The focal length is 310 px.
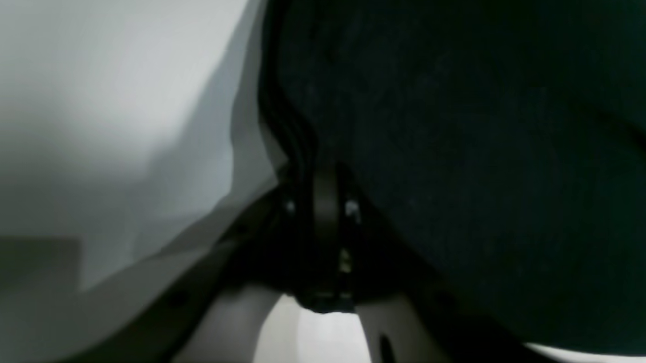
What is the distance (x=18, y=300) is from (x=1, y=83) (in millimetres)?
72

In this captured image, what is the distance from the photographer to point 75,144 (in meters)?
0.10

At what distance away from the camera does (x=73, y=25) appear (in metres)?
0.10

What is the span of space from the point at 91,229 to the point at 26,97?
0.160ft

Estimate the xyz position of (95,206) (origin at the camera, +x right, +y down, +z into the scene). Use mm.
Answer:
(-79, 9, 104)

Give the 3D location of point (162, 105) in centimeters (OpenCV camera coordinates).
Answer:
(-5.8, -2.7, 11.1)

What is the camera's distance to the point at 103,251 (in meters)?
0.10

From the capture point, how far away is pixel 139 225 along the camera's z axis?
0.352ft

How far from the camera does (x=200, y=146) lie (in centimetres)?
11.4

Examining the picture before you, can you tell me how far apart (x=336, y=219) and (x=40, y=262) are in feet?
0.33

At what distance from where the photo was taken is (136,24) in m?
0.11

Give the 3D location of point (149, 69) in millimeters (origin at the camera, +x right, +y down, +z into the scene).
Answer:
(-63, -40, 110)

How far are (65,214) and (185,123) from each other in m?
0.05

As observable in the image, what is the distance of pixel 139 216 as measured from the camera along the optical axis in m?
0.11

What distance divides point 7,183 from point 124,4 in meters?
0.07

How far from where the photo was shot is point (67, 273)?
101mm

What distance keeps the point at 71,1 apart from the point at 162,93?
42 millimetres

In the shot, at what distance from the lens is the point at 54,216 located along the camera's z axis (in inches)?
3.98
